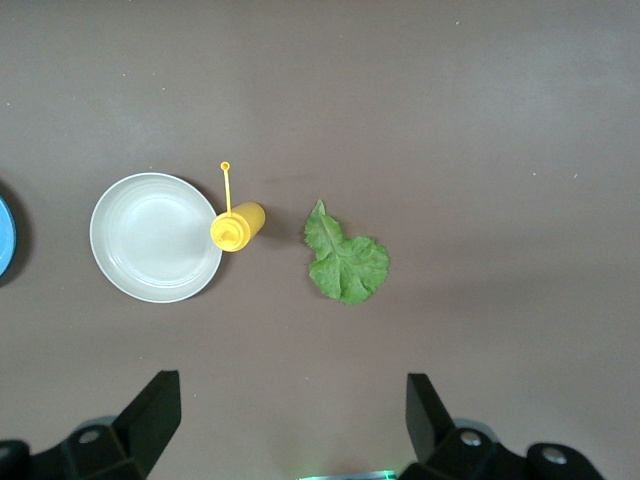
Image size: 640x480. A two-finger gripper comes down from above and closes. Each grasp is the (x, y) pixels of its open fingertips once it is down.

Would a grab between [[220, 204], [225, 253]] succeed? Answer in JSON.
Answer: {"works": true}

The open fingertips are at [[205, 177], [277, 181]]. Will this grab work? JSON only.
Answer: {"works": false, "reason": "off_balance"}

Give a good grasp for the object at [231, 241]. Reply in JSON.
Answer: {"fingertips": [[200, 227], [268, 231]]}

